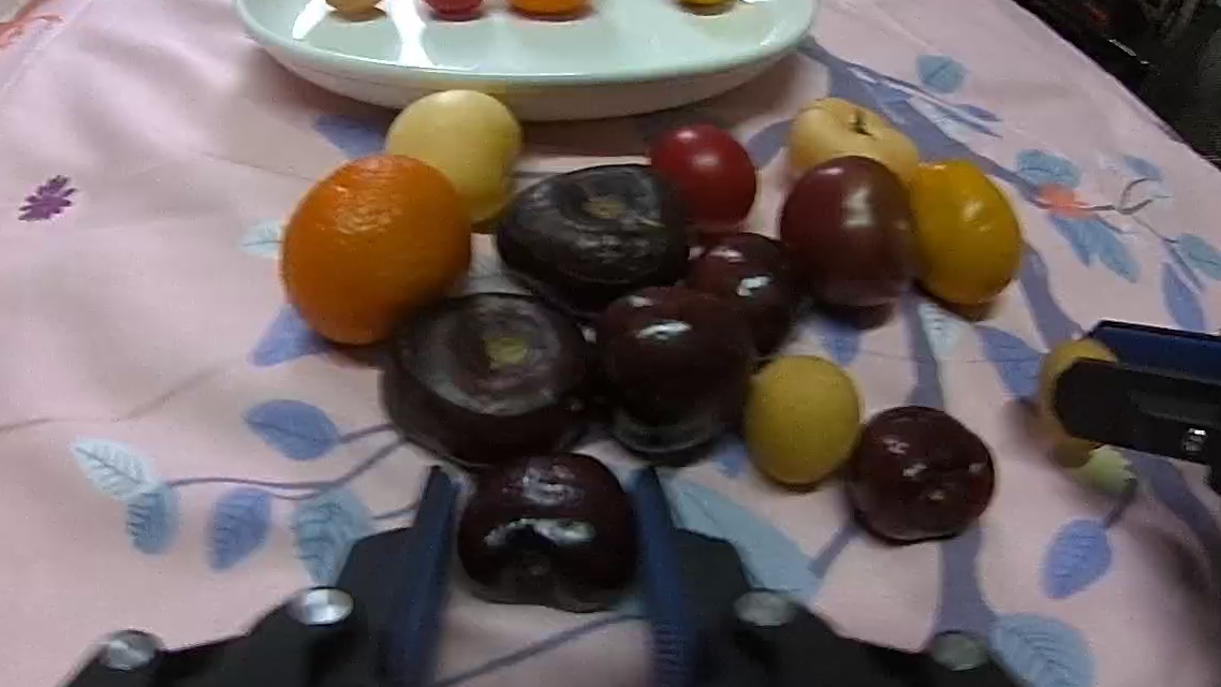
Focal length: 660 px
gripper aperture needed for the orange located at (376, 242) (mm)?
43
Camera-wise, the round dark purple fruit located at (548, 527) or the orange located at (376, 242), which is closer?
round dark purple fruit
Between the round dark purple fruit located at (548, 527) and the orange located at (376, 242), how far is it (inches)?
2.6
